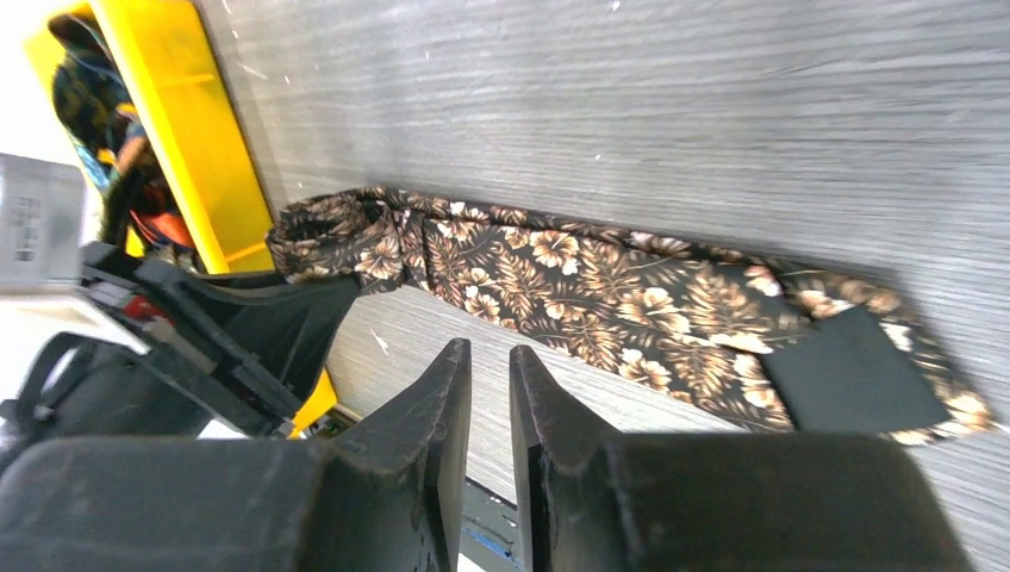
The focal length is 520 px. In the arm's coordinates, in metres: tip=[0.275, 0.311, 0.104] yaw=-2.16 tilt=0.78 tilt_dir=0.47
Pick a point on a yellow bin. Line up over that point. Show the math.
Yellow bin: pixel (153, 29)
Spot straight below the gripper: (623, 260)
Error right in the picture ≈ -0.321 m
Error up in the picture ≈ 0.073 m
Picture right, in the arm's axes = (cos(yaw), sin(yaw)) = (cos(-2.16), sin(-2.16)) = (-0.556, -0.831)
Picture up, in the arm's axes = (-sin(yaw), cos(yaw)) = (0.831, -0.556)
Move = error right * picture right + error up * picture up = -0.321 * (-0.556, -0.831) + 0.073 * (0.831, -0.556) = (0.239, 0.226) m
New position = tip + move = (0.275, 0.311) + (0.239, 0.226) = (0.514, 0.537) m
Length of the move = sqrt(0.239^2 + 0.226^2) = 0.329 m
Lined up before moving (within 0.02 m)? 0.329 >= 0.02, so no
